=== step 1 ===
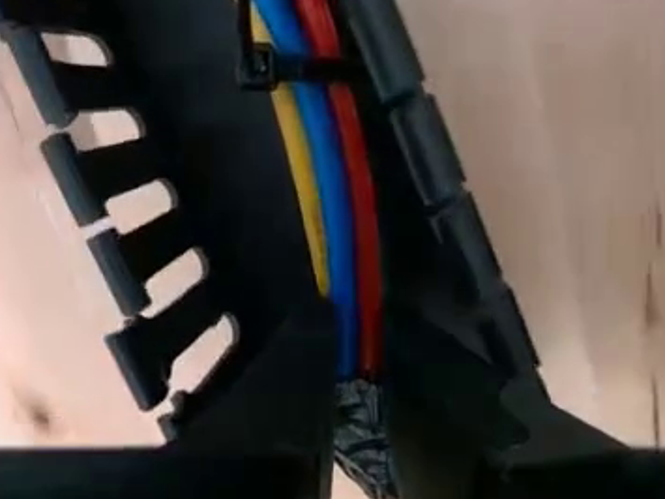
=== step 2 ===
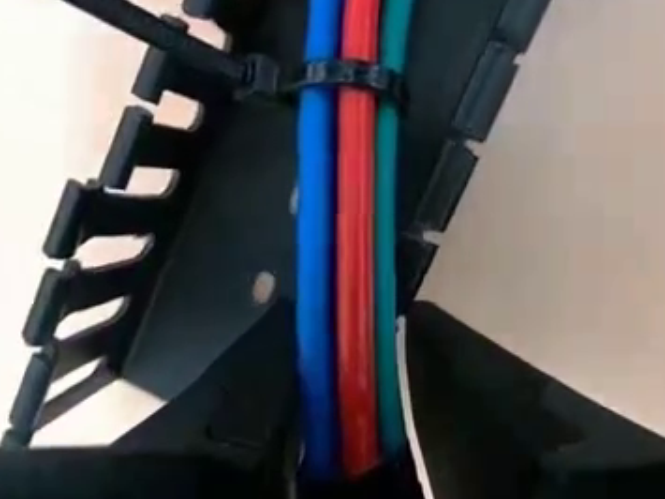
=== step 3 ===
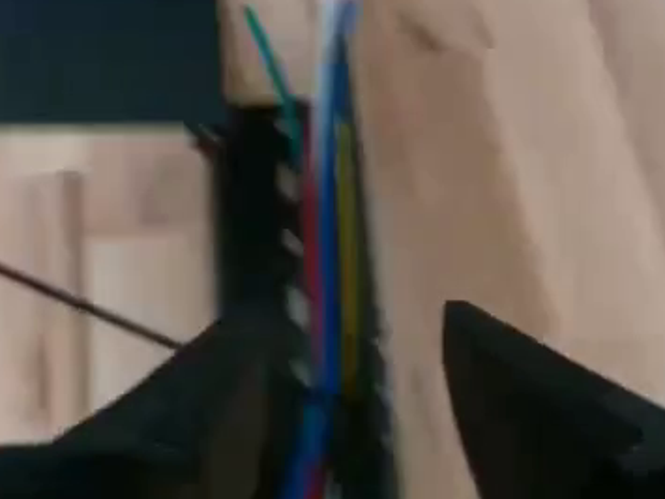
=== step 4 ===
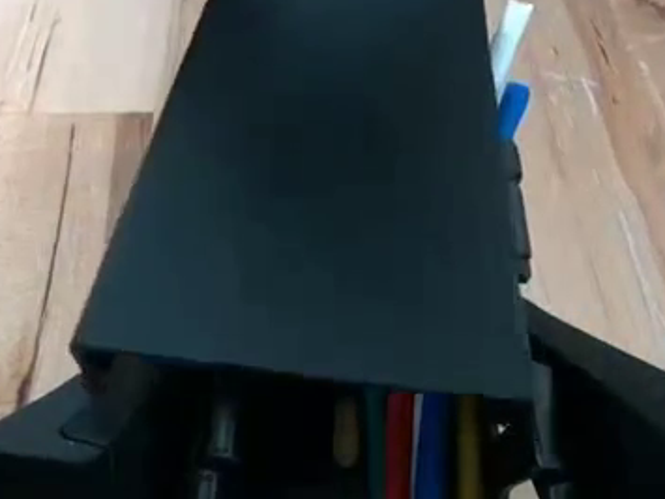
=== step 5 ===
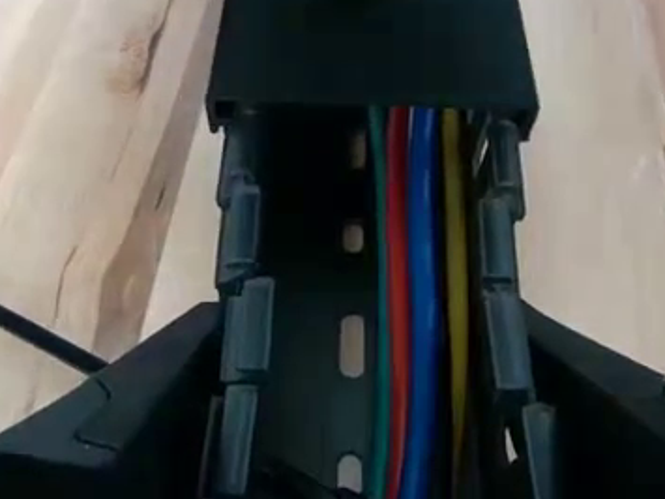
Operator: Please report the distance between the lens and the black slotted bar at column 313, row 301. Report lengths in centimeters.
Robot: 10.2 cm.
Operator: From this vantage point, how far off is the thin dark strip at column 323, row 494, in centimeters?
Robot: 8.9 cm.
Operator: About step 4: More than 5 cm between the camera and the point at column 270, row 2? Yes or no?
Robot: Yes.
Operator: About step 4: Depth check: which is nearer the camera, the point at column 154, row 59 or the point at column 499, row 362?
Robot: The point at column 499, row 362.
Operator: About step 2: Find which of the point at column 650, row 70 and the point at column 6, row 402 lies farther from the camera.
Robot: The point at column 6, row 402.
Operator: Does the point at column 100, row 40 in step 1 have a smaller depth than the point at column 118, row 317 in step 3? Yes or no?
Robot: Yes.
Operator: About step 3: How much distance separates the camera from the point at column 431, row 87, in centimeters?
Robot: 27.3 cm.
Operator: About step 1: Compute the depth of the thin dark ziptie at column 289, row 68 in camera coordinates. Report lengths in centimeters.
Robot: 8.9 cm.
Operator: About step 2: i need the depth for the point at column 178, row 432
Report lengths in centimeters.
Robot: 6.1 cm.
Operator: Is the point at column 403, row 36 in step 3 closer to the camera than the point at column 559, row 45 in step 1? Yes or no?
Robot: No.
